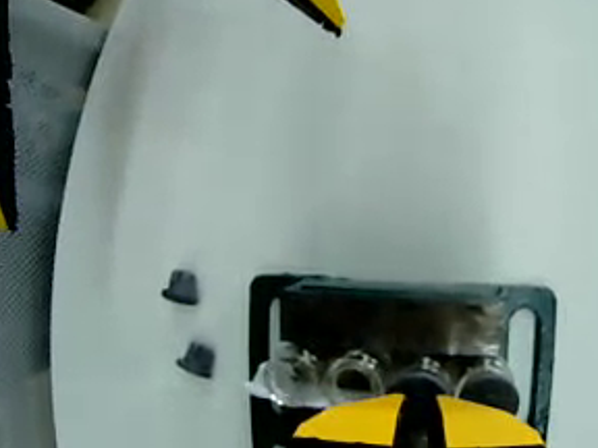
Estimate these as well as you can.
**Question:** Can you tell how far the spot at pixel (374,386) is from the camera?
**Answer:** ~14.1 centimeters.

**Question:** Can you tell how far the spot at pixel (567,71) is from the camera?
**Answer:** ~17.1 centimeters.

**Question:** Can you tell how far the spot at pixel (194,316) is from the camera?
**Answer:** ~22.0 centimeters.

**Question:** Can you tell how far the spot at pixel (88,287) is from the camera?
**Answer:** ~24.5 centimeters.

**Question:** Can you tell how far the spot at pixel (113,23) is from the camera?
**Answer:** ~25.9 centimeters.

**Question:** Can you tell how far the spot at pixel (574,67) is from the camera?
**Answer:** ~17.0 centimeters.

